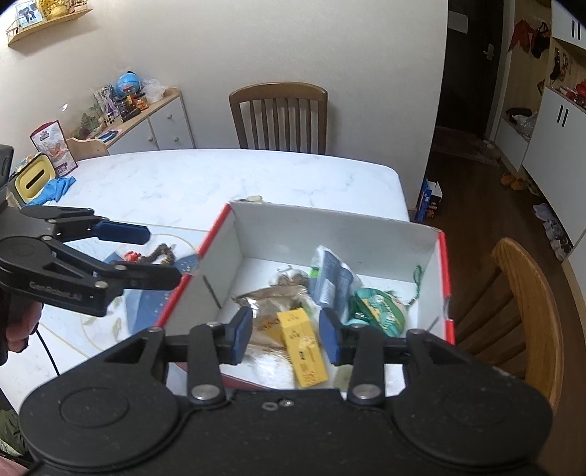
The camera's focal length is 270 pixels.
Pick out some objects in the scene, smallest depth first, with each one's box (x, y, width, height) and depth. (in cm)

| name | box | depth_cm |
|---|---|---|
| yellow box | [277, 308, 51, 80] | 28.4 |
| green package | [348, 288, 59, 49] | 30.1 |
| blue white plastic packet | [308, 245, 55, 78] | 31.6 |
| blue cloth | [104, 253, 96, 81] | 38.2 |
| white cardboard box | [157, 202, 296, 193] | 40.9 |
| wooden chair | [67, 138, 43, 23] | 82.1 |
| white cabinet | [108, 120, 51, 35] | 101.2 |
| blue globe | [115, 71, 26, 26] | 106.5 |
| wooden chair | [229, 82, 99, 73] | 114.4 |
| white cabinet | [149, 98, 45, 52] | 118.9 |
| orange shoe | [500, 172, 16, 14] | 173.7 |

